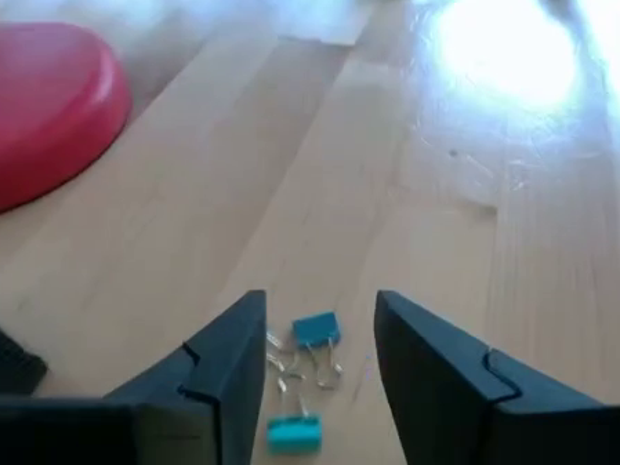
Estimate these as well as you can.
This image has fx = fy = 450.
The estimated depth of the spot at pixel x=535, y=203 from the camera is 19.8 cm.
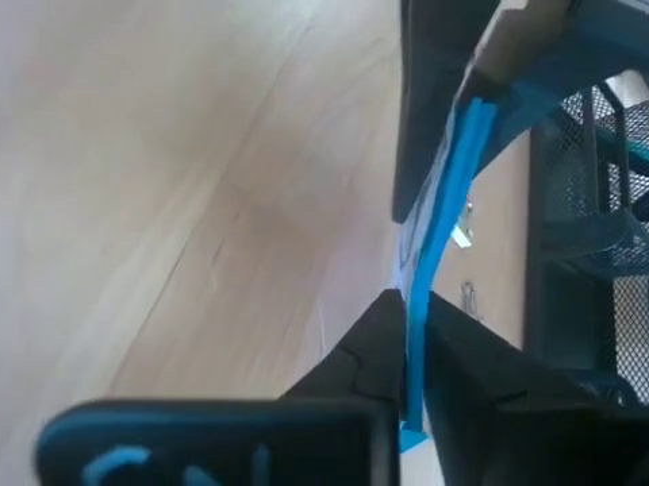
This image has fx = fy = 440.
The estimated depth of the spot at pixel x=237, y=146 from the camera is 14.4 cm.
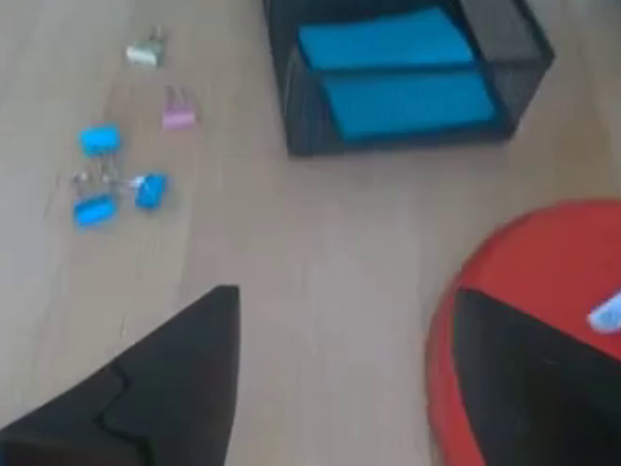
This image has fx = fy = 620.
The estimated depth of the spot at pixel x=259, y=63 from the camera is 30.8 cm.
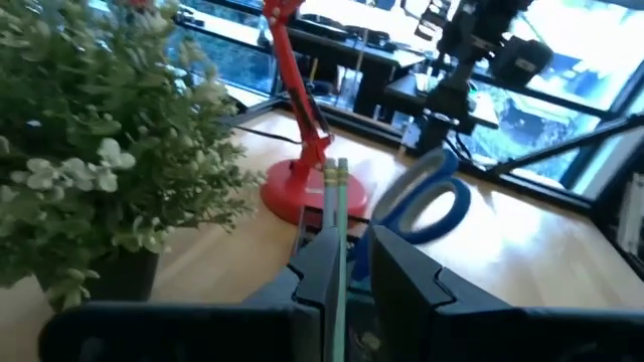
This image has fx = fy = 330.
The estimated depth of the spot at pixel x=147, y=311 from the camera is 3.6 cm.
